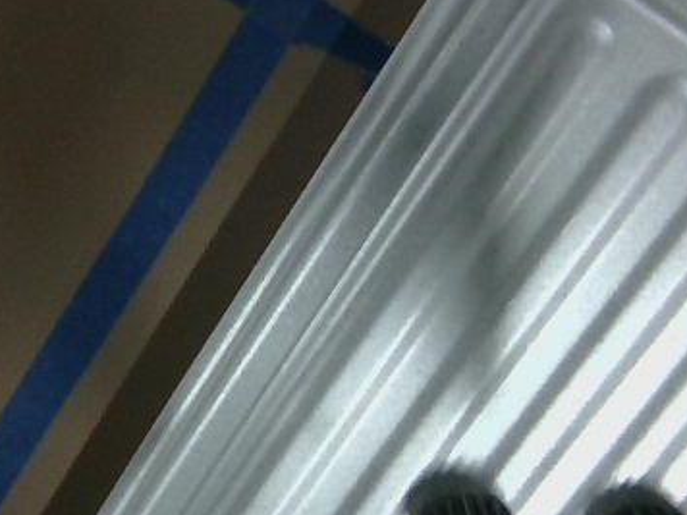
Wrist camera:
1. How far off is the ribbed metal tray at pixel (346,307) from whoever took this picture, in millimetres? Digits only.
177
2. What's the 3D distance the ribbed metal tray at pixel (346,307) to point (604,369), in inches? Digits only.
2.1
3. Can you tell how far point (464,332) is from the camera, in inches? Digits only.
7.0
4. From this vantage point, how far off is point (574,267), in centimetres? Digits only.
17.6
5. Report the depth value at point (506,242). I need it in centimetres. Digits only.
17.4
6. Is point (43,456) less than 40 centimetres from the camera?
yes
